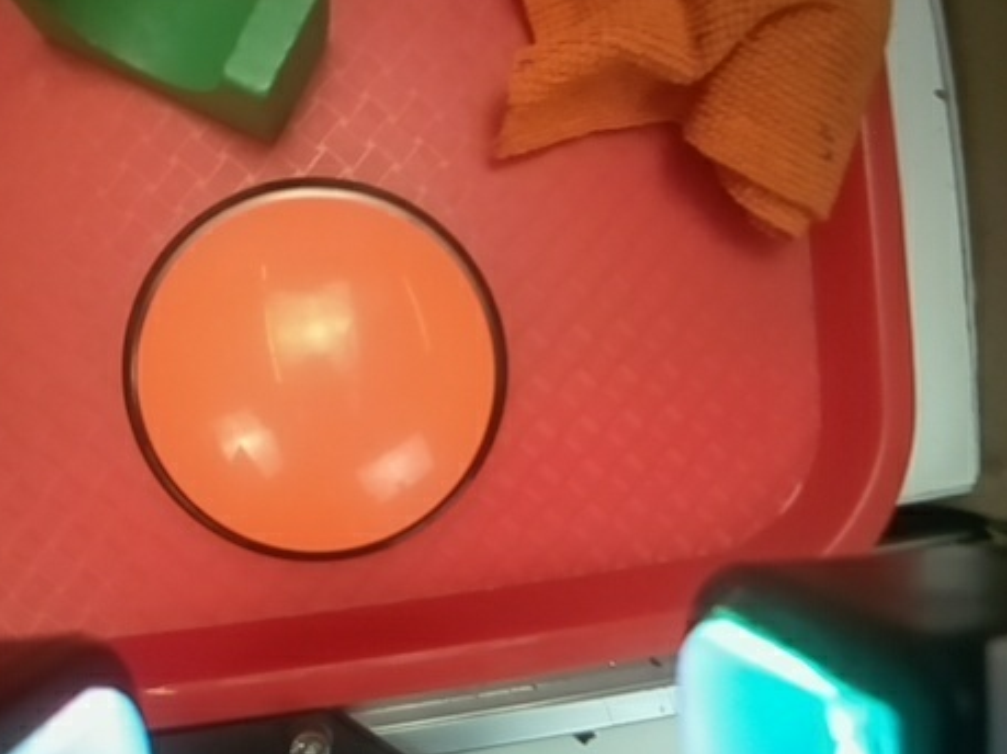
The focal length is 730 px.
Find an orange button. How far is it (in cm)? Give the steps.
Position in the image: (314, 338)
Edges: (128, 369), (503, 369)
Apparent size = 503 − 128 = 375 px
Real size ≈ 7.4 cm
Distance from the camera = focal length × real size ÷ apparent size = 730 × 7.4 ÷ 375 = 14.4 cm
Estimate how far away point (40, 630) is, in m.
0.170
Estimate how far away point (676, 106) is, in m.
0.171
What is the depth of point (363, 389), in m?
0.142
